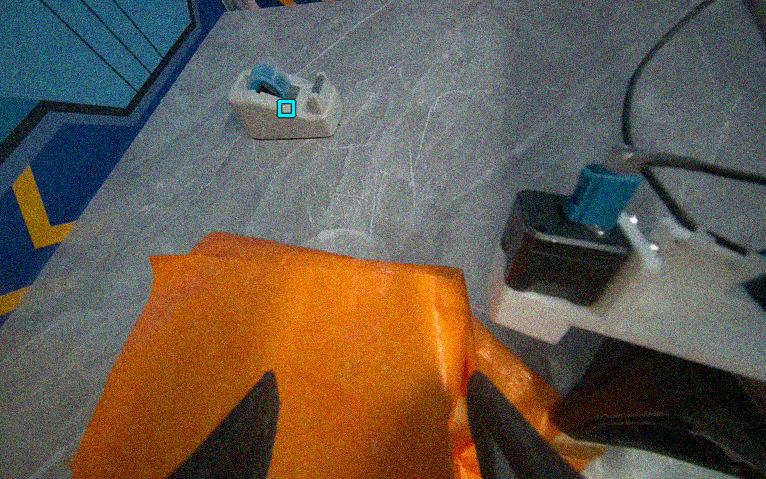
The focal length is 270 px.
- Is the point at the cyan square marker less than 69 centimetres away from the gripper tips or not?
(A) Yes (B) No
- (A)
